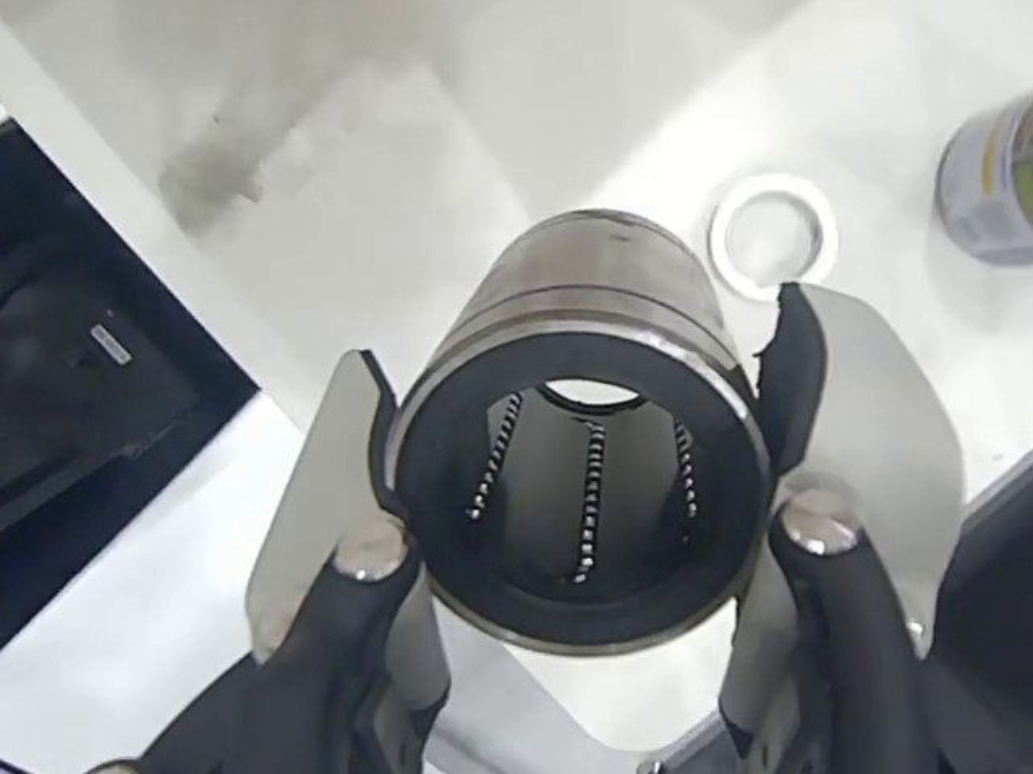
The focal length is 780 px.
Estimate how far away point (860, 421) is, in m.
0.094
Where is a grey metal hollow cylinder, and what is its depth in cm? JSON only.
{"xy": [578, 467], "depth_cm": 13.3}
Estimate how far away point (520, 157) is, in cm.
30.8
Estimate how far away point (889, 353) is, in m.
0.102
